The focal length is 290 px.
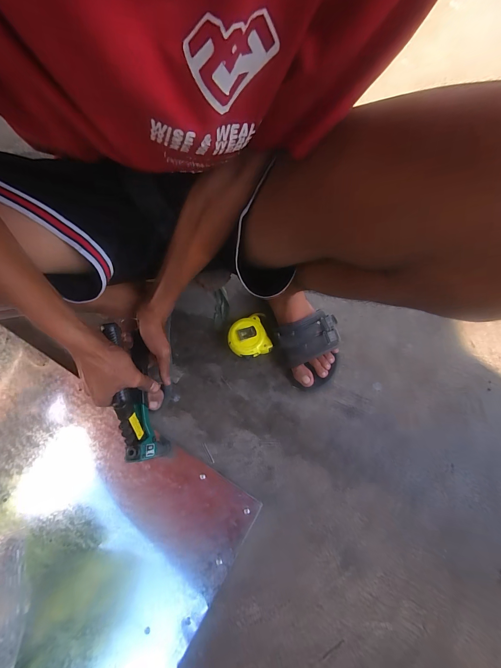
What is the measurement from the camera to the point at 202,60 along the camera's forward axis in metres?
0.170

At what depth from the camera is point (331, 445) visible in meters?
0.509

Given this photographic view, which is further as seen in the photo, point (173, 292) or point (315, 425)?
point (315, 425)

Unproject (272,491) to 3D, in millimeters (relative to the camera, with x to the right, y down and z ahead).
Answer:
(37, 265, 493)

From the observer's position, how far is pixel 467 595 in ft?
1.377

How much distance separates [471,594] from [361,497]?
183mm

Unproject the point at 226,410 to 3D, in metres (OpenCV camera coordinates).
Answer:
(-0.046, 0.144, 0.549)

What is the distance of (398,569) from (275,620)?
0.646 ft

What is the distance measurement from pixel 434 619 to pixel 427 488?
168 millimetres

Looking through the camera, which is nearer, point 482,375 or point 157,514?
point 157,514

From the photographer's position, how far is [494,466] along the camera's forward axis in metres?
0.480

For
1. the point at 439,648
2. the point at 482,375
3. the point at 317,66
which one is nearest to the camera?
the point at 317,66

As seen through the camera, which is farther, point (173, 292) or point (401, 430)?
point (401, 430)

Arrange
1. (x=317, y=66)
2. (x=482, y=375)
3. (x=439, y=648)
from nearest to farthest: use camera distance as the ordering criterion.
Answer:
1. (x=317, y=66)
2. (x=439, y=648)
3. (x=482, y=375)

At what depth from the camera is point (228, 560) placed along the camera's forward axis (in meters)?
0.436

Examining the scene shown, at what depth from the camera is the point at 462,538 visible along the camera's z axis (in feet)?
1.465

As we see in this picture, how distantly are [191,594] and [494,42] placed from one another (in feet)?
5.150

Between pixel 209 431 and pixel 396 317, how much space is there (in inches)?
16.72

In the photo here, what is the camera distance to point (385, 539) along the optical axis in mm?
456

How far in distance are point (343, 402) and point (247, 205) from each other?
1.273ft

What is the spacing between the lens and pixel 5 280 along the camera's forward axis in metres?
0.283

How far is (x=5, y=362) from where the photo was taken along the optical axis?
0.572 metres

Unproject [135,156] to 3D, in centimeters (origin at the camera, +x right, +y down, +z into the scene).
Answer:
(-10.2, -15.9, 26.1)
